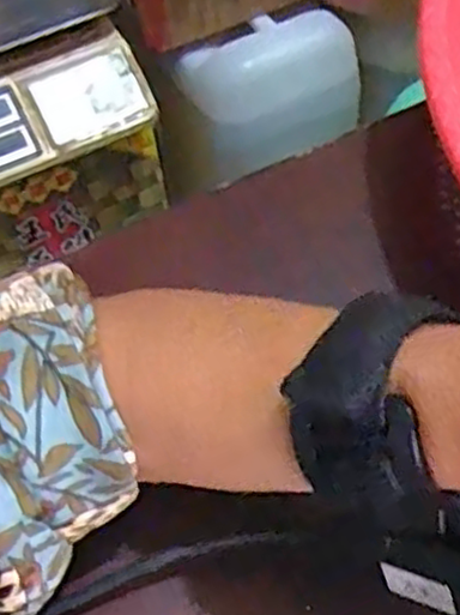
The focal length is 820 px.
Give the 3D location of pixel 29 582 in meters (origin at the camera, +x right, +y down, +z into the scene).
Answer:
(-0.063, 0.086, 0.248)

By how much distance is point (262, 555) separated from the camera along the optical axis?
267 mm

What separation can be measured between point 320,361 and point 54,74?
76.5 centimetres

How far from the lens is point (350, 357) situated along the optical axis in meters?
0.20

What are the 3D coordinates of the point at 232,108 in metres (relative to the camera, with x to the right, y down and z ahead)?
(0.005, -0.235, 1.023)

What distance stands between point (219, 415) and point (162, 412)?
2.1 cm

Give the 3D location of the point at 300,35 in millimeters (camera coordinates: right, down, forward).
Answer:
(84, -316, 1012)

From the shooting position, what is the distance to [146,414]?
0.24m

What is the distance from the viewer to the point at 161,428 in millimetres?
245

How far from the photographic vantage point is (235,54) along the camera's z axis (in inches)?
39.51

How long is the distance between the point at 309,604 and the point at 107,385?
0.10 metres

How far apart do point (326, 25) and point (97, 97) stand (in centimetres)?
29.5

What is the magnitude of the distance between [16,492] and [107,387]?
0.04 metres

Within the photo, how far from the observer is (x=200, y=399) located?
0.23m

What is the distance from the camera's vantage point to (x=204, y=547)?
27.3 centimetres

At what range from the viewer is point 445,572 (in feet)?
0.72

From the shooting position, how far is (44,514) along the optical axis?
242 millimetres
